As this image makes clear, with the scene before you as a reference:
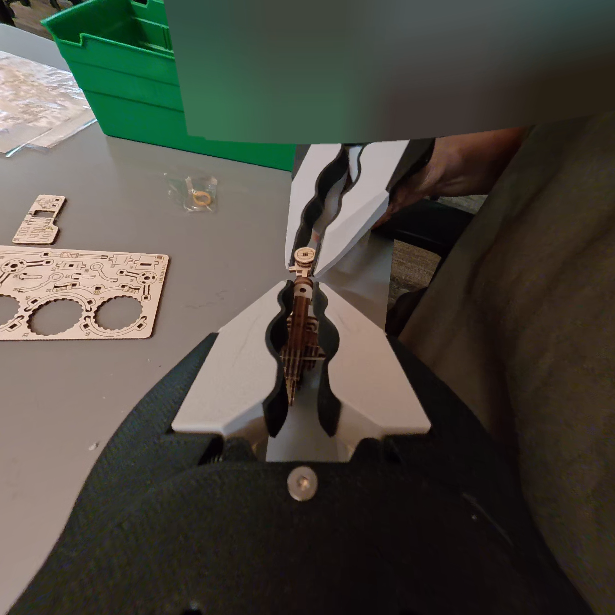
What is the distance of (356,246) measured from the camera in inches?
12.70

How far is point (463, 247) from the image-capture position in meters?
0.235

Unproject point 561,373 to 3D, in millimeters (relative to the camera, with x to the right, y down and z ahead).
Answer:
(128, 34, 130)

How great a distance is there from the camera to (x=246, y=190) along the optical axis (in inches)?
13.31

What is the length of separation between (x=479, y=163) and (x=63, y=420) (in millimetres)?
389

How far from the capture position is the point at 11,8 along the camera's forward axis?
6.941ft

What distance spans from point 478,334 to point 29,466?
304 mm

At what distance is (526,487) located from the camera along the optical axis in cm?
12.8

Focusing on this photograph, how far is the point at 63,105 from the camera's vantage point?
1.158 ft

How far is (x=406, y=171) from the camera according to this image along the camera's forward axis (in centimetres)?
15.1

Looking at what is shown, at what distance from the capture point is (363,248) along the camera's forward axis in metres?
0.321

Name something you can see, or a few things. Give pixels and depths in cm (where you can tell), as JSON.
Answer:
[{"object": "green bin", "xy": [123, 79], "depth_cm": 28.5}, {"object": "yellow ring", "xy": [196, 196]}, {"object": "grey table", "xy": [110, 382], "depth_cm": 18.4}, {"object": "punched wooden sheet", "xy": [83, 296], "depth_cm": 21.2}, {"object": "smaller sheet", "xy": [40, 219], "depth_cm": 24.3}]

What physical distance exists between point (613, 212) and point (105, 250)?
0.363 m

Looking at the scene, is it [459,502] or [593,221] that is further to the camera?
[593,221]

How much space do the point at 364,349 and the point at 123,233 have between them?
0.280m

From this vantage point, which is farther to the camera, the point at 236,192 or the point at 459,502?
the point at 236,192

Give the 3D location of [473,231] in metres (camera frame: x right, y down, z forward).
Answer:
(0.148, -0.068, 0.230)

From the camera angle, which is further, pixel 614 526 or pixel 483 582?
pixel 614 526
